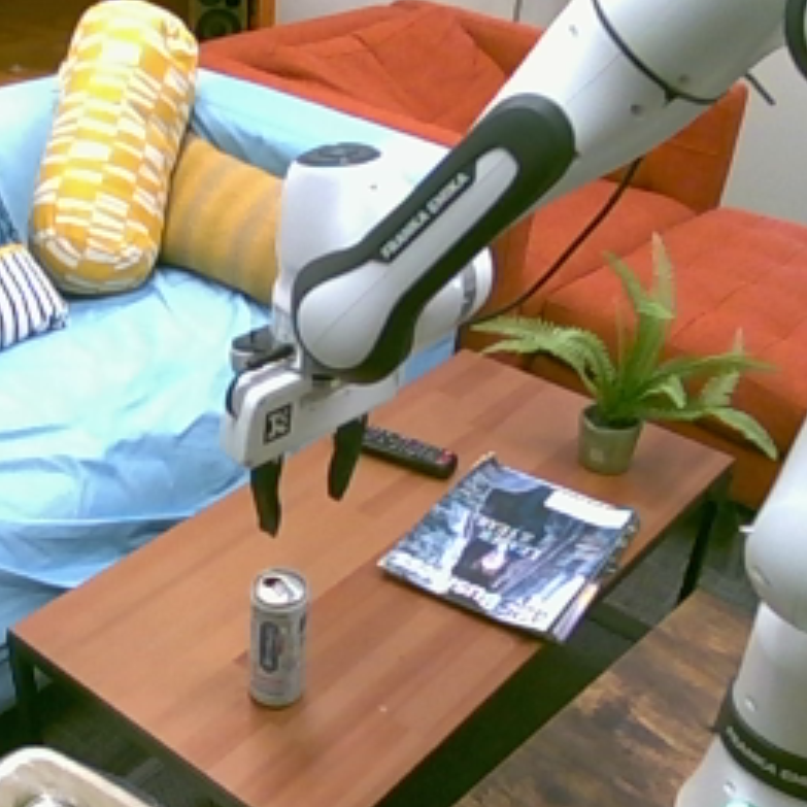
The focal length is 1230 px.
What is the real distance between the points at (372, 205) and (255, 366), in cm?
15.9
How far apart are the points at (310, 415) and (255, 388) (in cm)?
7.5
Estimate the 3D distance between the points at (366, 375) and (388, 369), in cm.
1.6
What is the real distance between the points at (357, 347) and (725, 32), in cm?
30.2
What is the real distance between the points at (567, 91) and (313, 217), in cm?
24.6
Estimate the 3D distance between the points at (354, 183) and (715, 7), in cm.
30.4
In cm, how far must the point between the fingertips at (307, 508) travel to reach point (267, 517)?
5.2
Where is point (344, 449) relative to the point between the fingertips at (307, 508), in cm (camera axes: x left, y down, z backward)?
-3.4, -5.5, 1.1
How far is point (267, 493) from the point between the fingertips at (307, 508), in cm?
7.2
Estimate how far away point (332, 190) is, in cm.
93.3
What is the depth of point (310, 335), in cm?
88.2
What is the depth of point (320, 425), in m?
1.076
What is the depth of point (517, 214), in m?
0.784
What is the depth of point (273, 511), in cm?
110.6
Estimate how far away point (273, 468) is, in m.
1.070
